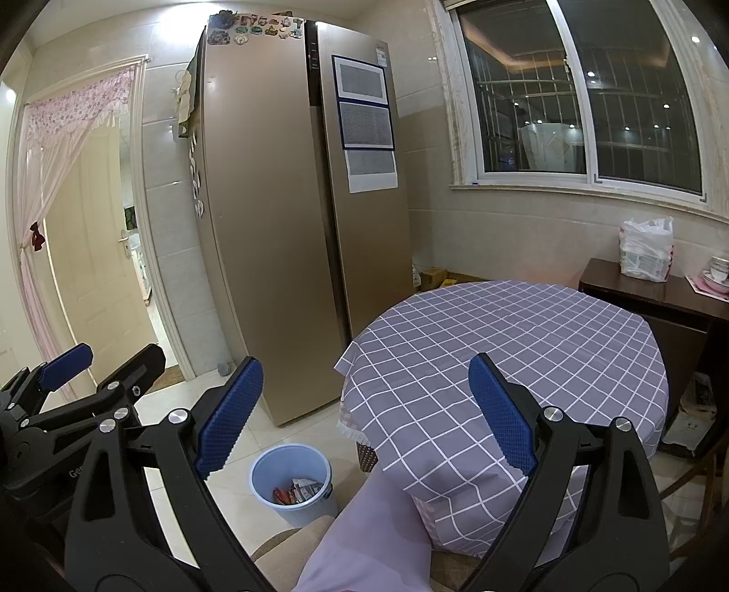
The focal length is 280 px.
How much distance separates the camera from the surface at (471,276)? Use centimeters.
159.0
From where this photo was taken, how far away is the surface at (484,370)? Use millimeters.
98
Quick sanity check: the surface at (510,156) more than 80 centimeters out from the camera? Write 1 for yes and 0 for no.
1
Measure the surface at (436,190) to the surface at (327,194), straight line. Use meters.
0.846
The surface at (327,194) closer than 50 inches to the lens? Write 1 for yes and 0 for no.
1
